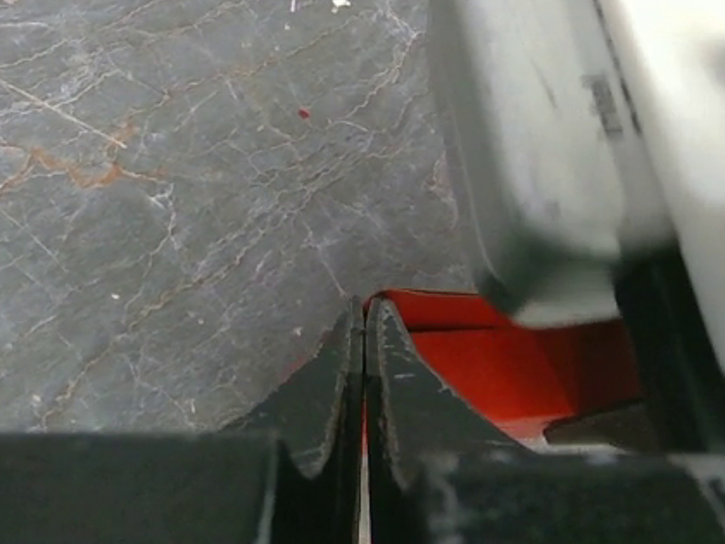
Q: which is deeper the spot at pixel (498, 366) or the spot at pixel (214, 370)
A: spot at pixel (214, 370)
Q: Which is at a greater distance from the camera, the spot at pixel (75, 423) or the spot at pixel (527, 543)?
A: spot at pixel (75, 423)
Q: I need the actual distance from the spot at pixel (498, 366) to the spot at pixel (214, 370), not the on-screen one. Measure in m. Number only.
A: 0.102
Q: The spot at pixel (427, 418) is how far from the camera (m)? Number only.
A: 0.086
